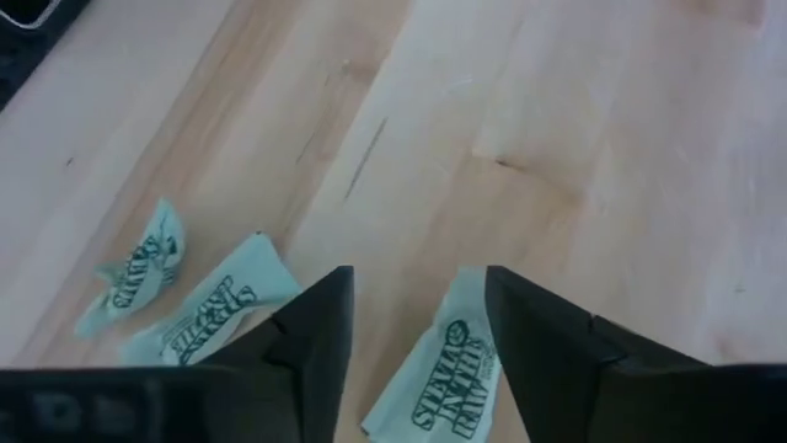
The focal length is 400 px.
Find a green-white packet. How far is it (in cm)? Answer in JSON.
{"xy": [433, 407], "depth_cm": 12.0}
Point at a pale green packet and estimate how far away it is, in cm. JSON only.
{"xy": [138, 277], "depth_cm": 12.8}
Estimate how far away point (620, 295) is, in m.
0.130
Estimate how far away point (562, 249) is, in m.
0.136
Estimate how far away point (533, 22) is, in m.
0.164
